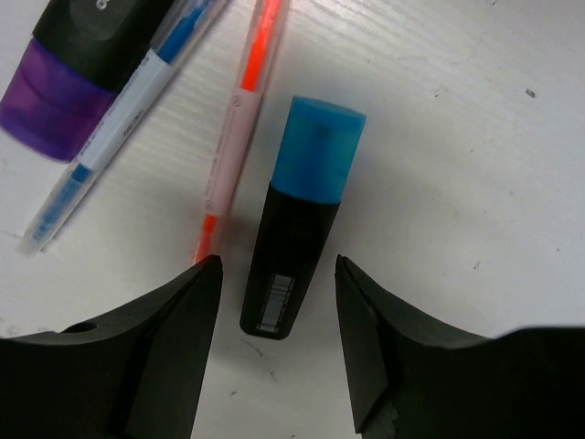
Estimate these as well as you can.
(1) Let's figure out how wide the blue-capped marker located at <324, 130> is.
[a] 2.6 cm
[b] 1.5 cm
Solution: [a]
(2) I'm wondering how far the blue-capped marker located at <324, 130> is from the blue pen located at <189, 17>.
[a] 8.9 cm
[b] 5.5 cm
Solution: [b]
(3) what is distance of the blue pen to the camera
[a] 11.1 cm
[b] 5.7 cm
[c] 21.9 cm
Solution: [a]
